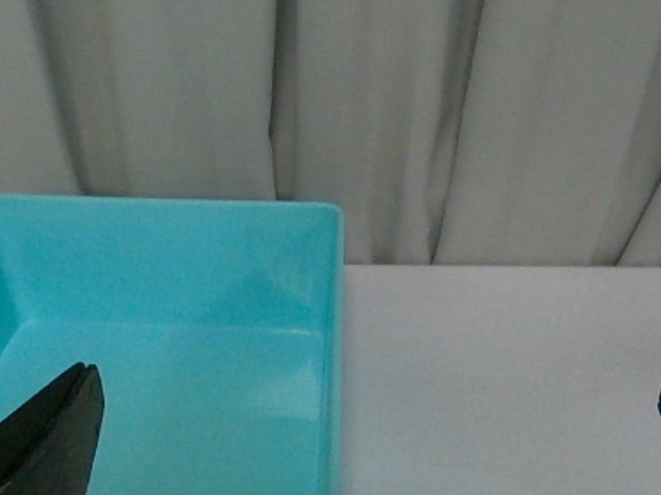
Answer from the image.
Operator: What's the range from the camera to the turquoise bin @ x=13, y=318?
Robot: roughly 18.9 inches
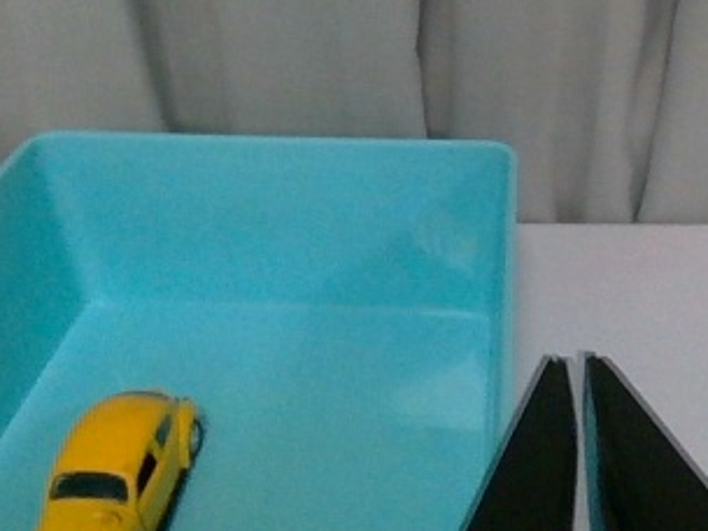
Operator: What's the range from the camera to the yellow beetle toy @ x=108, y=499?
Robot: roughly 14.6 inches
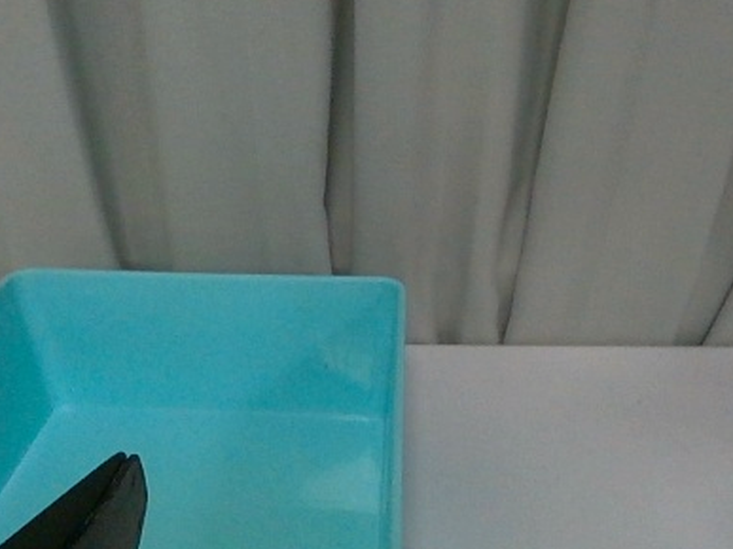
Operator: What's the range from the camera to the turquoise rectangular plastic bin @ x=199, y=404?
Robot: roughly 19.3 inches
